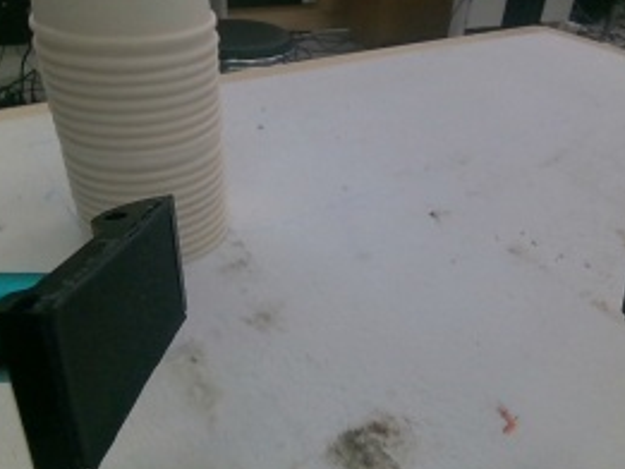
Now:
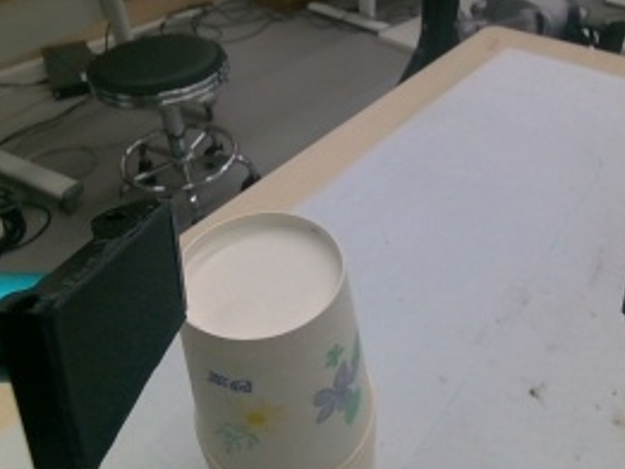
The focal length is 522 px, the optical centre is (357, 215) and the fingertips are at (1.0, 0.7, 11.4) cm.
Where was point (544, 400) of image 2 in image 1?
[442, 221]
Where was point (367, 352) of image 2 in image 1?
[280, 157]
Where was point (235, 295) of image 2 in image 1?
out of view
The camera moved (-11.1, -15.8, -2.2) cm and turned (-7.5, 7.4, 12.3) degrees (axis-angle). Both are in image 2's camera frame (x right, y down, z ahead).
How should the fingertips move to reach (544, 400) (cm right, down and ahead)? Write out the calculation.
Match in image 1: (442, 221)
Lens distortion: small
Without the rotation = (442, 221) rotated by (7.5, -7.4, -12.3) degrees = (367, 142)
Shift in y = 142 - 400 = -258 px
Pixels from centre = 142 - 215 = -73 px
Depth = (focal length * move down - pixels from centre * move ahead) / shift = (522 * (-15.8) - (-73) * (-2.2)) / (-258) = (-8247.6 - 160.6) / (-258) = -8408.2 / (-258) = 32.6 cm
Right of the camera ≈ 11.8 cm
Down from the camera ≈ 11.7 cm
From the fingertips = (right, down, depth) - fingertips = (11.8, 11.7, 32.6) - (1.0, 0.7, 11.4) = (10.8, 11.0, 21.2) cm
Between the fingers? no
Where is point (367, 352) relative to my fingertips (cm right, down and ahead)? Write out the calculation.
Match in image 1: (280, 157)
Lens distortion: small
Without the rotation = (280, 157) rotated by (7.5, -7.4, -12.3) degrees = (188, 110)
Shift in y = 110 - 352 = -242 px
Pixels from centre = 110 - 215 = -105 px
Depth = (focal length * move down - pixels from centre * move ahead) / shift = (522 * (-15.8) - (-105) * (-2.2)) / (-242) = (-8247.6 - 231) / (-242) = -8478.6 / (-242) = 35.0 cm
Right of the camera = (x - centre x) * depth / focal length = (367 - 357) * 35.0 / 522 = 0.7 cm
Down from the camera = (y - centre y) * depth / focal length = (352 - 215) * 35.0 / 522 = 9.2 cm
From the fingertips = (right, down, depth) - fingertips = (0.7, 9.2, 35.0) - (1.0, 0.7, 11.4) = (-0.3, 8.5, 23.6) cm
Between the fingers? no
